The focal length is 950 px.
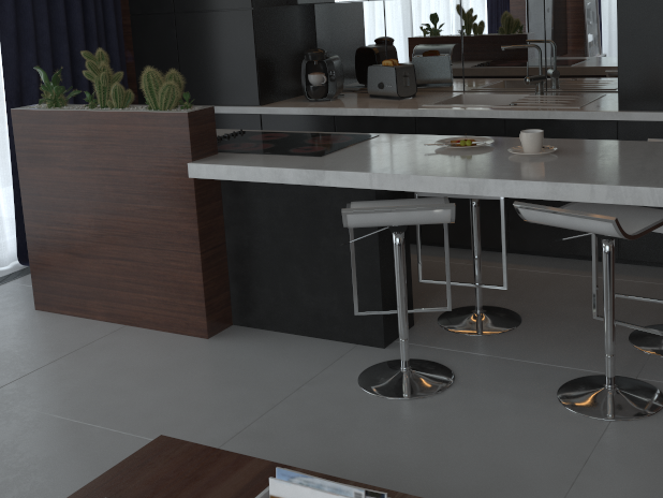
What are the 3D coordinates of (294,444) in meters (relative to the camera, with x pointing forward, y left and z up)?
(3.11, 0.12, -0.62)

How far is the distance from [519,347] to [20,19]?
3.26 metres

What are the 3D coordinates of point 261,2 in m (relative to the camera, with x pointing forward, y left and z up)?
(5.36, 0.41, 1.42)

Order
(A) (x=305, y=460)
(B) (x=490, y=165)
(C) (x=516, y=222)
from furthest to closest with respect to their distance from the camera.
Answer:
(C) (x=516, y=222)
(B) (x=490, y=165)
(A) (x=305, y=460)

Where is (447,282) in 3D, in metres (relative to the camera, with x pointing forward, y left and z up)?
(3.62, -0.44, -0.12)

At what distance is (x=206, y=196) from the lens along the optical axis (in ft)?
12.9

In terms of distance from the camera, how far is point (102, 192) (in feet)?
13.6

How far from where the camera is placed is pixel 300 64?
5.78 meters

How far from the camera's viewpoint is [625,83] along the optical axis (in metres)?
4.36

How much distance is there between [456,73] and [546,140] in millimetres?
1797

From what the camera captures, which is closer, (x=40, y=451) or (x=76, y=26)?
(x=40, y=451)

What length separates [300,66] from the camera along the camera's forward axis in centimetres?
578

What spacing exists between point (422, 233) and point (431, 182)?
1.86 m

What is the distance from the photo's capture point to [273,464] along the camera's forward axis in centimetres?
229

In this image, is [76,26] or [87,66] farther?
[76,26]

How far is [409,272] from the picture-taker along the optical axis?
396 cm

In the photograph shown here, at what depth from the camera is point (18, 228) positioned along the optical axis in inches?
208

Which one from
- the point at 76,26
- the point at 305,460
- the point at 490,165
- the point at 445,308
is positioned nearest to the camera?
the point at 305,460

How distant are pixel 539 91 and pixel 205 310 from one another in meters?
2.28

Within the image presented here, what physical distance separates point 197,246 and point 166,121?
0.53 meters

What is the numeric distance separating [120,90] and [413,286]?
5.36 ft

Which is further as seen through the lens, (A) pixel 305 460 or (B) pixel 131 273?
(B) pixel 131 273

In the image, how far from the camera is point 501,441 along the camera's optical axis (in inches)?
120
